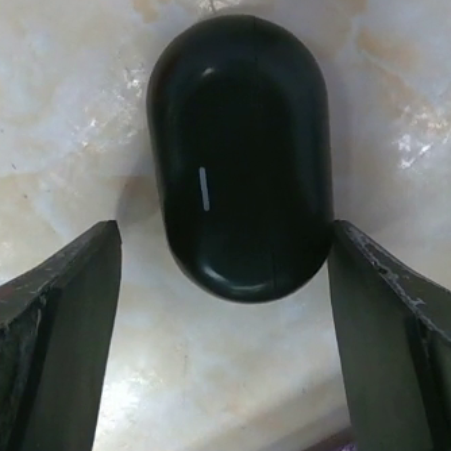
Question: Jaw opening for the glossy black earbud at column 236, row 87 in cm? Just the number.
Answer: 3.8

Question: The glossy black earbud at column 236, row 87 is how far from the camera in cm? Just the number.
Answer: 11.9

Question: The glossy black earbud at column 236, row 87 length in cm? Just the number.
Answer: 6.3

